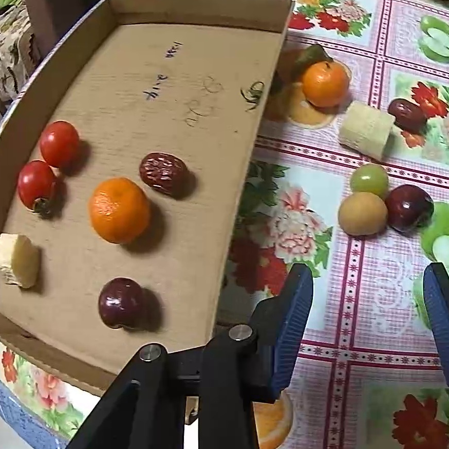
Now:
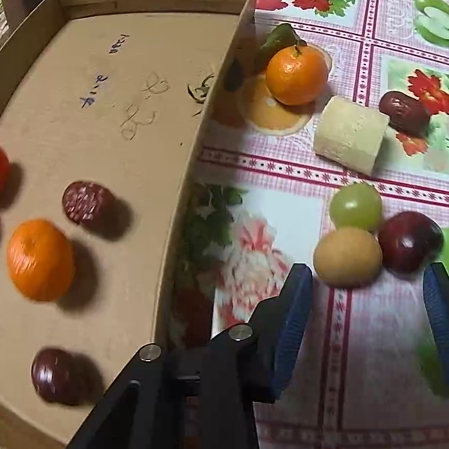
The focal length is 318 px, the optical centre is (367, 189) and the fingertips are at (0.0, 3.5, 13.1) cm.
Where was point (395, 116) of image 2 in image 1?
[400, 118]
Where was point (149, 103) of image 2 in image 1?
[207, 100]
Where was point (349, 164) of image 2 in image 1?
[364, 151]
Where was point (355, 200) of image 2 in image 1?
[368, 176]
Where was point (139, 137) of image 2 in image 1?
[201, 125]
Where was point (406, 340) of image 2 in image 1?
[405, 282]
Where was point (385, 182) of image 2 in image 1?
[391, 166]
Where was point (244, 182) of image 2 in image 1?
[285, 161]
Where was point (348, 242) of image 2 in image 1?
[363, 203]
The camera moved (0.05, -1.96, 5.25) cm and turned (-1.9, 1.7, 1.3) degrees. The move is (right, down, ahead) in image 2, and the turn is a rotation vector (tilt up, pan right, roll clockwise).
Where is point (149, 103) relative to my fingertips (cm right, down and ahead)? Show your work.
Same point in image 1: (207, 100)
Lens distortion: too large to triangulate
Depth by eye ≈ 14.3 cm
Right of the camera ≈ -12.3 cm
Down from the camera ≈ -4.8 cm
Offset = (right, down, depth) - fingertips = (-12.3, -4.8, 14.3) - (0.0, 3.5, 13.1) = (-12.3, -8.3, 1.2) cm
Between the fingers? no
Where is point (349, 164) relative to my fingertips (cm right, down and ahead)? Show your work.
Same point in image 1: (364, 151)
Lens distortion: small
Without the rotation = (364, 151) rotated by (1.9, -1.7, -1.3) degrees = (354, 140)
Disparity in y = 140 - 164 = -24 px
Pixels from centre = 140 - 189 = -49 px
Depth = (focal length × move down - pixels from centre × move ahead) / disparity = (318 × (-1.96) - (-49) × 5.25) / (-24) = (-623.28 - (-257.25)) / (-24) = -366.03 / (-24) = 15.3 cm
Right of the camera = (x - centre x) × depth / focal length = (349 - 367) × 15.3 / 318 = -0.9 cm
Down from the camera = (y - centre y) × depth / focal length = (164 - 189) × 15.3 / 318 = -1.2 cm
Offset = (right, down, depth) - fingertips = (-0.9, -1.2, 15.3) - (0.0, 3.5, 13.1) = (-0.9, -4.7, 2.2) cm
Between the fingers? no
